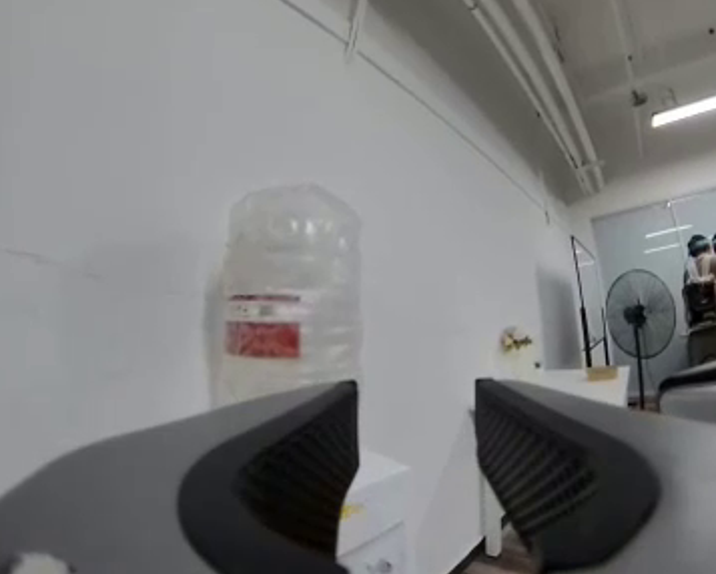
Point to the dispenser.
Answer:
(374,558)

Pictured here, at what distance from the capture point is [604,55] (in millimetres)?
1882

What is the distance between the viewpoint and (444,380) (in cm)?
110.7

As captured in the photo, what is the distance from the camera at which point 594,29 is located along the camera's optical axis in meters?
1.645

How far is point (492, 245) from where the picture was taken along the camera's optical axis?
1535mm

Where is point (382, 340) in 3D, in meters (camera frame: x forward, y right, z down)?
(0.929, 0.071, 0.163)

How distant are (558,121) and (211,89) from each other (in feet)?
8.241

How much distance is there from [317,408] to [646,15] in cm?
375.2

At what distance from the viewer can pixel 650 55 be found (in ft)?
5.414

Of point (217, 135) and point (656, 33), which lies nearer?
point (217, 135)

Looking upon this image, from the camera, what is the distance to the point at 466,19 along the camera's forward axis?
5.687 feet

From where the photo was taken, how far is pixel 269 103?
0.738 m

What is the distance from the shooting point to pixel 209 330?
2.033ft

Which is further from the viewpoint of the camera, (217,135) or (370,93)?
(370,93)

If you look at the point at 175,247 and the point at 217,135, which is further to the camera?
the point at 217,135

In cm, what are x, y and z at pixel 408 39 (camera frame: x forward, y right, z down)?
(124.3, 21.4, -128.4)

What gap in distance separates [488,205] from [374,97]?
3.069 feet

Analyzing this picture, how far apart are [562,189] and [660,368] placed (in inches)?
103.04
